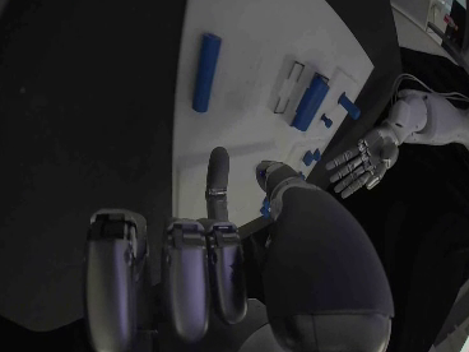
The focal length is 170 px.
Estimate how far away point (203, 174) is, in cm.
20.6
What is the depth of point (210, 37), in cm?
9.6
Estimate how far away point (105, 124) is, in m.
0.102
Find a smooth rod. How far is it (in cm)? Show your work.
Position in the image: (208, 70)
Opposite edges: (198, 111), (212, 33)
Apparent size = √((212 - 198)² + (111 - 33)²) = 79 px
Real size ≈ 5.0 cm
Depth = focal length × real size / apparent size = 170 × 5.0 / 79 = 10.8 cm
